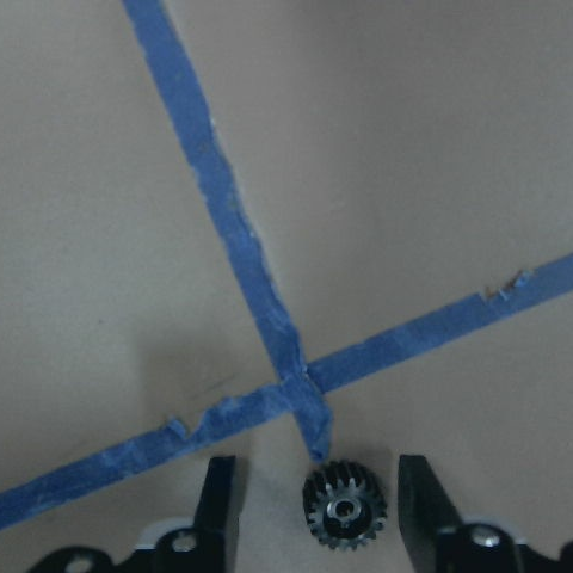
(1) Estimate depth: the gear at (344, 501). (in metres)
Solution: 0.149
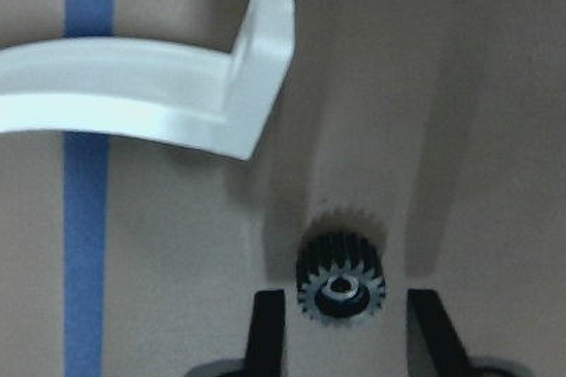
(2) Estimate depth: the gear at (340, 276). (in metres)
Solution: 0.155
